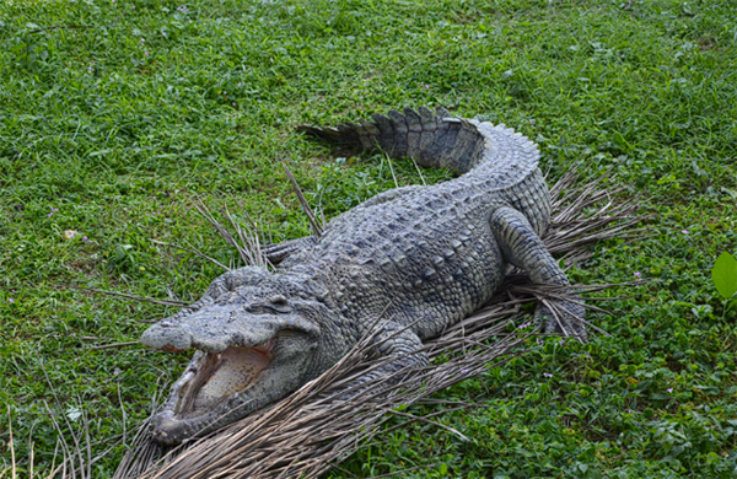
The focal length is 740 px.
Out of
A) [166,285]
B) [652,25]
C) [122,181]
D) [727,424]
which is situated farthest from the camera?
[652,25]

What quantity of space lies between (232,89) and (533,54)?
2.72m

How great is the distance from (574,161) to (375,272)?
7.37 ft

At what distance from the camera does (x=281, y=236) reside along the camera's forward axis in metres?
4.82

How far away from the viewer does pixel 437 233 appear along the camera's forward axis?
13.3ft

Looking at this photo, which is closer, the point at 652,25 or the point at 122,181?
the point at 122,181

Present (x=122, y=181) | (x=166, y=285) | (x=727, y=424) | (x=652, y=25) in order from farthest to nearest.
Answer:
(x=652, y=25) > (x=122, y=181) > (x=166, y=285) > (x=727, y=424)

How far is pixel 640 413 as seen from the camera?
10.7 ft

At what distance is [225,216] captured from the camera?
4918 millimetres

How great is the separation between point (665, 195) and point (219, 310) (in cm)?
319

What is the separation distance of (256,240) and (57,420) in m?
1.63

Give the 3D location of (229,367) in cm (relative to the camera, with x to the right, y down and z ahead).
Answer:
(-64, 59, 339)

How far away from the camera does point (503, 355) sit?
3584 millimetres

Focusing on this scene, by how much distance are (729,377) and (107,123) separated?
15.1ft

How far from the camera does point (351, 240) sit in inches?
156

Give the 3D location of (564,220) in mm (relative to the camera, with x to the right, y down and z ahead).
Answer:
(1253, -122, 4762)

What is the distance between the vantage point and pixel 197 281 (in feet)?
14.3

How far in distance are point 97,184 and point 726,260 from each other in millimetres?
4017

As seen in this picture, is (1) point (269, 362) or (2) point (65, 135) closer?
(1) point (269, 362)

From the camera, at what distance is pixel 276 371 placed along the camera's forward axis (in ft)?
11.1

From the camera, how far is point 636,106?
580cm

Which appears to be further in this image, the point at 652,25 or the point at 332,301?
the point at 652,25

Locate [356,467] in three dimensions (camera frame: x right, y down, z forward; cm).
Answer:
(-5, 95, 311)
